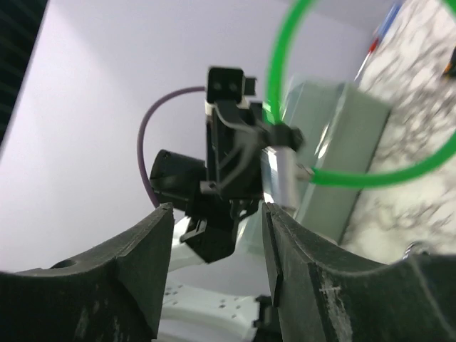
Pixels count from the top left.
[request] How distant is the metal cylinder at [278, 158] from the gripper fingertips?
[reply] 5.5 centimeters
